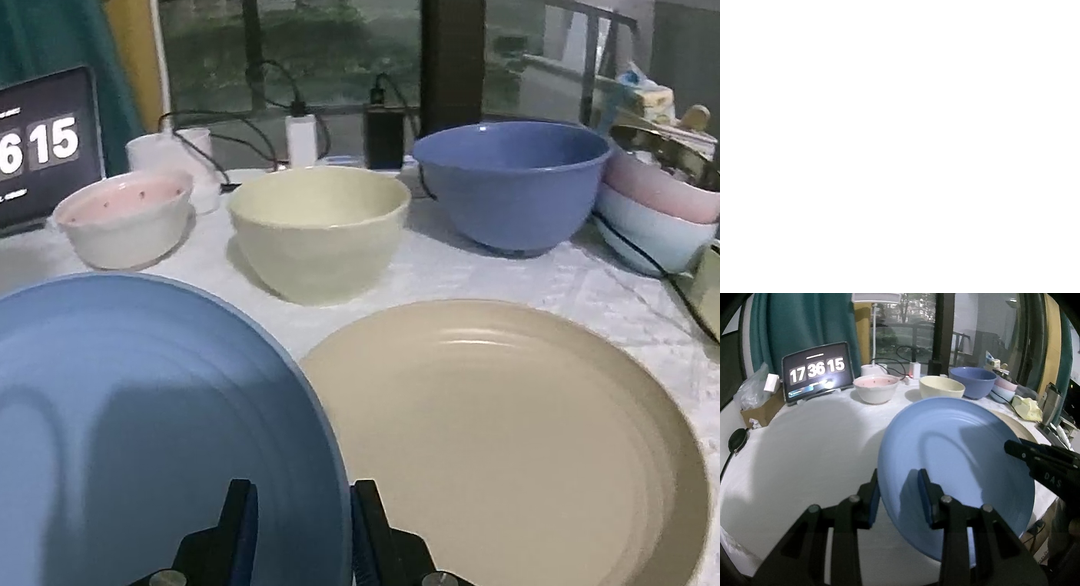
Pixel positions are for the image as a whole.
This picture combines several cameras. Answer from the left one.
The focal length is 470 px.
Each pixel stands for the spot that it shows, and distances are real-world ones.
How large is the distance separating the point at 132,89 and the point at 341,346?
434 millimetres

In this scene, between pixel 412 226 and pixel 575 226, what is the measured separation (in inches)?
5.75

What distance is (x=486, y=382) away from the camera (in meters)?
0.24

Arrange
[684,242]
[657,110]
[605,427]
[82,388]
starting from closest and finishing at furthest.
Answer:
[82,388] < [605,427] < [684,242] < [657,110]

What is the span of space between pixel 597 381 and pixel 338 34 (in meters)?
1.95

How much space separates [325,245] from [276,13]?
186.6 centimetres

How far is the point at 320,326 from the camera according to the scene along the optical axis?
295 millimetres

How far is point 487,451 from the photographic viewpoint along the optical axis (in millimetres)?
206

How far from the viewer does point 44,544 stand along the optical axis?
0.11 metres

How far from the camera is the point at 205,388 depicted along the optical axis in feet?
0.49

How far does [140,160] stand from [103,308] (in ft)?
1.13

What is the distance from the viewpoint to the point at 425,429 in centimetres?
21.9

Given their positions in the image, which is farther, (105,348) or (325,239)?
(325,239)

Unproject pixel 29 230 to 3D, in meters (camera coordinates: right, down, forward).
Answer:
(-0.363, -0.085, 0.434)

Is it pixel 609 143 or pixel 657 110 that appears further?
pixel 657 110

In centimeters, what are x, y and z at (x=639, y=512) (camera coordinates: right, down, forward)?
(12.7, 8.8, 16.5)

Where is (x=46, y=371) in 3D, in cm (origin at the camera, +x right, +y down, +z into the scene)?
(-12.0, 2.6, 15.1)

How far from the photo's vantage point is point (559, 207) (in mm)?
317

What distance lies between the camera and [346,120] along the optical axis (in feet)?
6.26

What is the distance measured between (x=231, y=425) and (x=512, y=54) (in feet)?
7.49

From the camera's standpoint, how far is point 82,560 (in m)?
0.11

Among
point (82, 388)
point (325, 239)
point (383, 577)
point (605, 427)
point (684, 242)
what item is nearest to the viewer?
point (383, 577)

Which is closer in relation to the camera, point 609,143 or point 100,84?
point 609,143
